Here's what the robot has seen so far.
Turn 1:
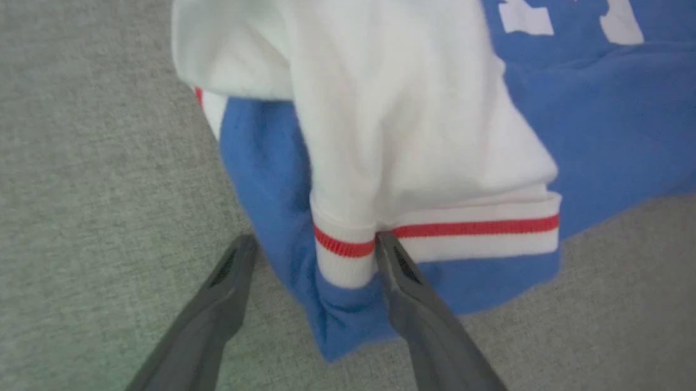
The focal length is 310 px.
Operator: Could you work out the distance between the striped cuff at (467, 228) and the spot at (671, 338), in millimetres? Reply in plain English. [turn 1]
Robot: From the striped cuff at (467, 228) to the spot at (671, 338) it is 135 millimetres.
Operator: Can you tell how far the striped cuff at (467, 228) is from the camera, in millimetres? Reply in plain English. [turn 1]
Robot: The distance from the camera to the striped cuff at (467, 228) is 103 millimetres.
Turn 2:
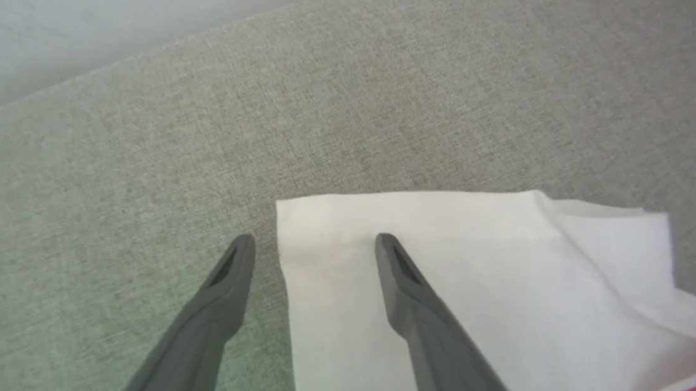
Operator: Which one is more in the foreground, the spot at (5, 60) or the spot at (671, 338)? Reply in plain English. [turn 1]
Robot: Weighing the spot at (5, 60) against the spot at (671, 338) for camera distance, the nearer is the spot at (5, 60).
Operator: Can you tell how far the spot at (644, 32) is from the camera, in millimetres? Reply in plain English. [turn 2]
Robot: The distance between the lens and the spot at (644, 32) is 163 millimetres.
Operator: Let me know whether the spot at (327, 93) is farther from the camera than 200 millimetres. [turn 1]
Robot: no
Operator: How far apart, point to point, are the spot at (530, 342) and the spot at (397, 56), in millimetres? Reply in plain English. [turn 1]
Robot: Measured in 3D, the distance from the spot at (530, 342) to the spot at (397, 56) is 116 millimetres.
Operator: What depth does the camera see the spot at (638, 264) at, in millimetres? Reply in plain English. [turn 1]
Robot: The distance from the camera to the spot at (638, 264) comes out to 140 millimetres.
